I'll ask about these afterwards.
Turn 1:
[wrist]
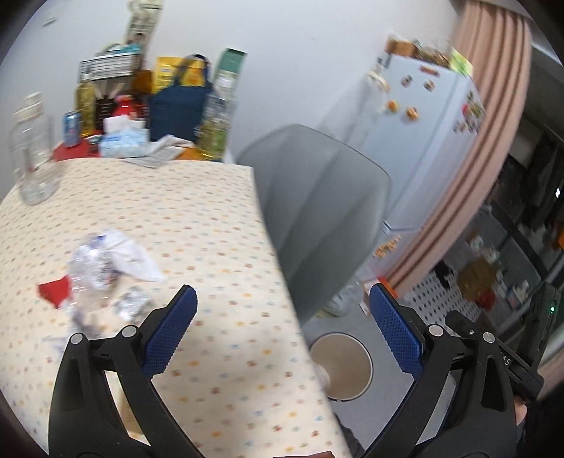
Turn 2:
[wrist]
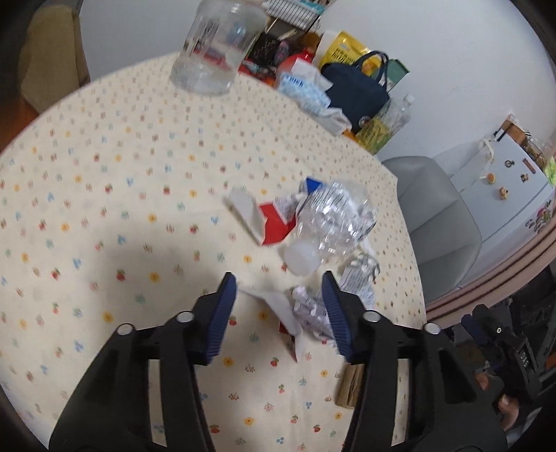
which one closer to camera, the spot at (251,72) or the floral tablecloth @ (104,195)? The floral tablecloth @ (104,195).
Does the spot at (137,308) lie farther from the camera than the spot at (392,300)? No.
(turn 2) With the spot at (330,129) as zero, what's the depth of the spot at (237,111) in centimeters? About -17.3 cm.
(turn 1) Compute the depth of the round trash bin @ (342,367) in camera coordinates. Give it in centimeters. About 67.6 cm.
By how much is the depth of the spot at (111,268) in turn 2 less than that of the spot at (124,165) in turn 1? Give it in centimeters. 30.2 cm.
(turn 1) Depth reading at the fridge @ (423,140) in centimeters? About 76.2 cm.
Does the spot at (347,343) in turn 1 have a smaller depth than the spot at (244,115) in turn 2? No.
